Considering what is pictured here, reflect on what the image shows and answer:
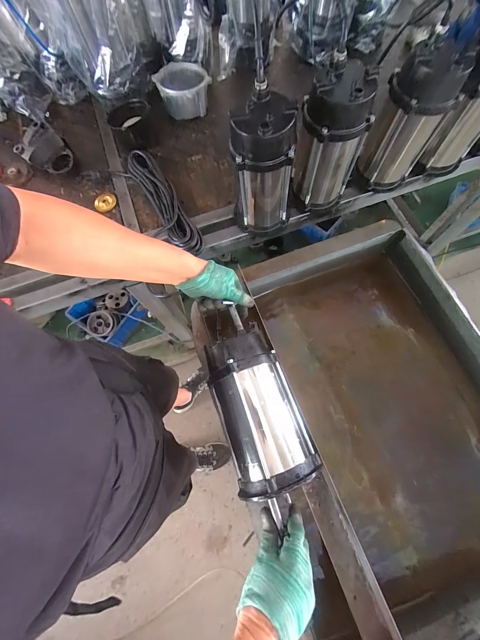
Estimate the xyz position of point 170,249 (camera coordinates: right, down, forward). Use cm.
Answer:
(-11.4, -11.6, 42.9)

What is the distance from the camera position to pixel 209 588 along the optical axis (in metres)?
1.037

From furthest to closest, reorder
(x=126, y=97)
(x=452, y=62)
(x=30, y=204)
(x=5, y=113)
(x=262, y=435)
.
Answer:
1. (x=5, y=113)
2. (x=126, y=97)
3. (x=452, y=62)
4. (x=262, y=435)
5. (x=30, y=204)

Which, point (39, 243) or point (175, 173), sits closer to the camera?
point (39, 243)

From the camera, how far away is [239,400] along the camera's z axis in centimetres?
42.9

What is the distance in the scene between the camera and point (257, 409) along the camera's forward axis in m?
0.427

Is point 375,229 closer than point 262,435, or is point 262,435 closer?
point 262,435

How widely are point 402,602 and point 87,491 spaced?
638mm

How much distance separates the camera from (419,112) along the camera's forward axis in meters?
0.520

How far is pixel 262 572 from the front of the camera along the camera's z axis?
352 mm

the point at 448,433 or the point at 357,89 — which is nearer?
the point at 357,89

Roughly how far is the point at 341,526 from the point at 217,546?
36.50 inches

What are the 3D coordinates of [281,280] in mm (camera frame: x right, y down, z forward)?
(109, -104, 683)

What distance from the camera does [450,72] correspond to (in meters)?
0.464

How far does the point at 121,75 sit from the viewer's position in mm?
766

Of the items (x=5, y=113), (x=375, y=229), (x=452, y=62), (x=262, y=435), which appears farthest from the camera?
(x=5, y=113)

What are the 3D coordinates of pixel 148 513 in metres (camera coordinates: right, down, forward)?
(-0.153, 0.323, 0.437)

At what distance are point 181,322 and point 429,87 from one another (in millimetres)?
954

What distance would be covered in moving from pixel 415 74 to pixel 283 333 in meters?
0.575

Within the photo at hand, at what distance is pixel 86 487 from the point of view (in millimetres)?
257

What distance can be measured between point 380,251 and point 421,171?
0.217 meters

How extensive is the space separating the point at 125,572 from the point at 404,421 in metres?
1.296

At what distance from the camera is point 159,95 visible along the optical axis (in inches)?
30.99
